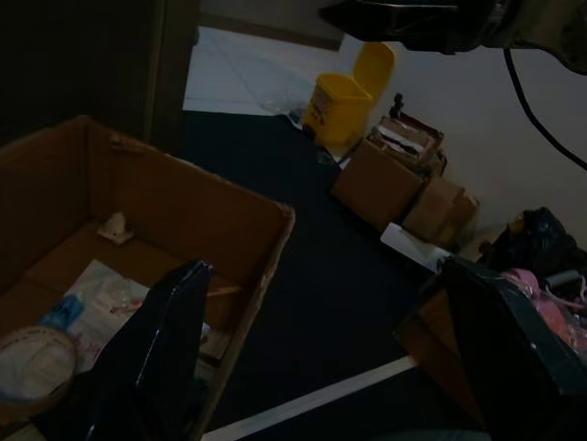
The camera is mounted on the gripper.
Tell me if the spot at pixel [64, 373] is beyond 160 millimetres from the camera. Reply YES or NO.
YES.

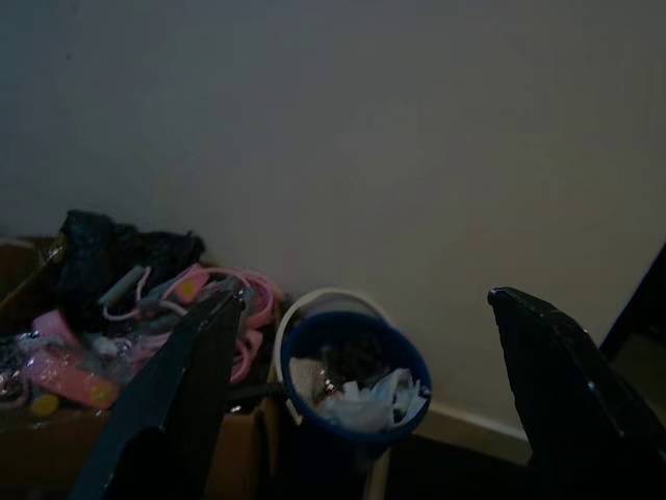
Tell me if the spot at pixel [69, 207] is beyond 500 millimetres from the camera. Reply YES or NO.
YES.

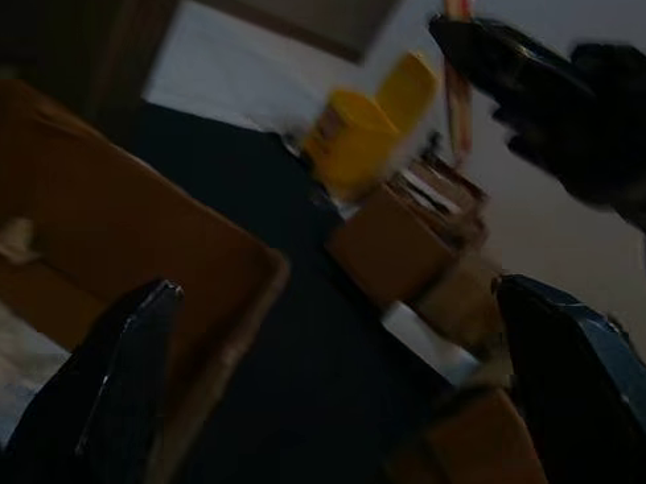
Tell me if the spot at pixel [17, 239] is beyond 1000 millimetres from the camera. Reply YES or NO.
NO.

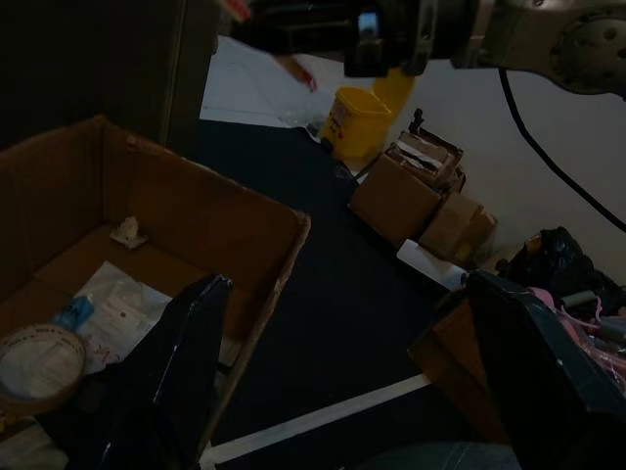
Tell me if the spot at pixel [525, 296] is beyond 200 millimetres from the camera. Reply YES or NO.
NO.

